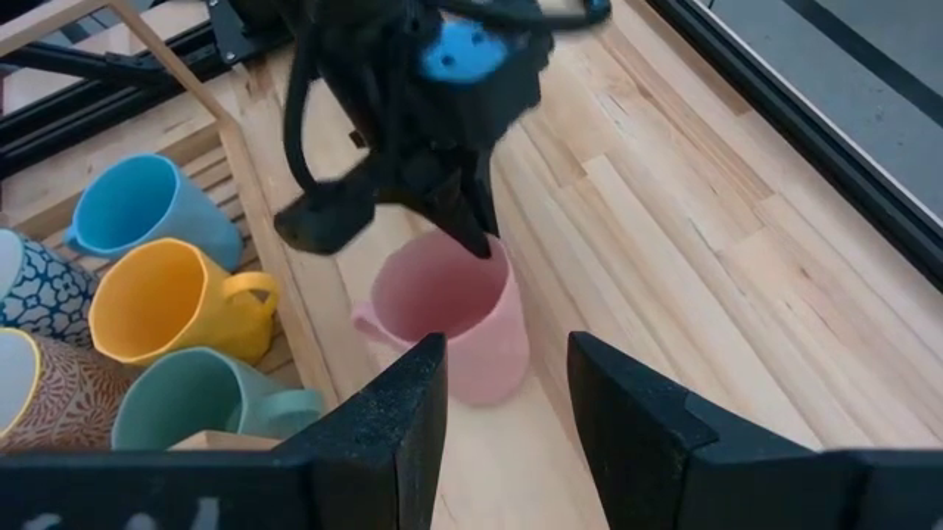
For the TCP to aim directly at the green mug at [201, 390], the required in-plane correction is 19.1 centimetres to the left and 13.4 centimetres down.
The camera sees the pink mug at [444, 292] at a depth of 33.6 centimetres.
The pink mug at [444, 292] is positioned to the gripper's left.
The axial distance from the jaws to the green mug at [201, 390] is 17.5 centimetres.
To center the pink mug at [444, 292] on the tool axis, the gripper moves 2.9 centimetres to the left and 7.8 centimetres down.
